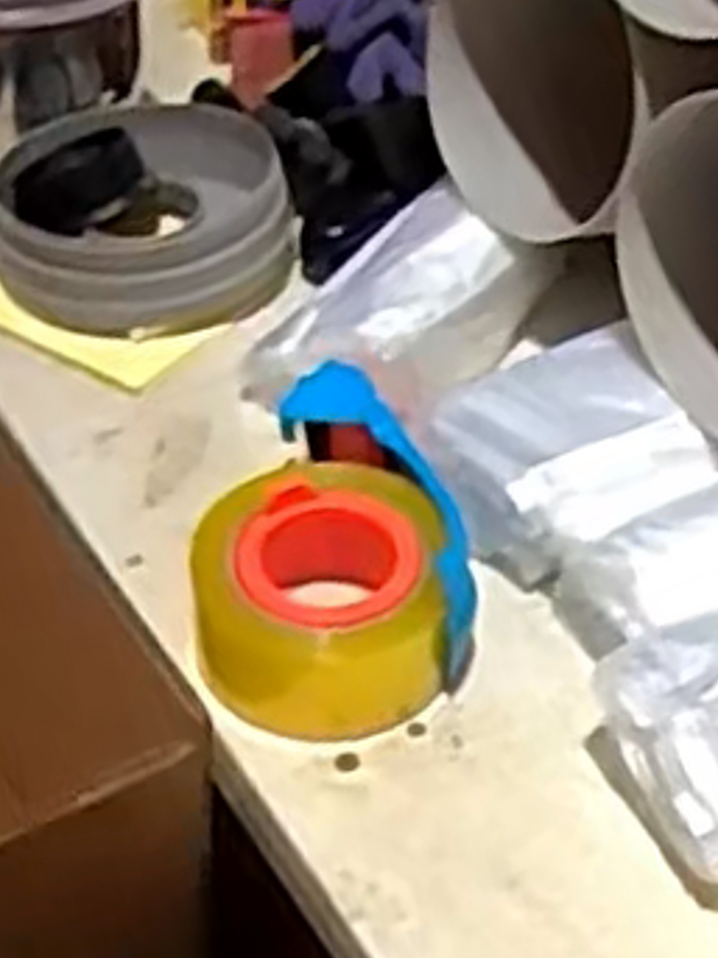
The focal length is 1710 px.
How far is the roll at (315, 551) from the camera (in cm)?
71.6
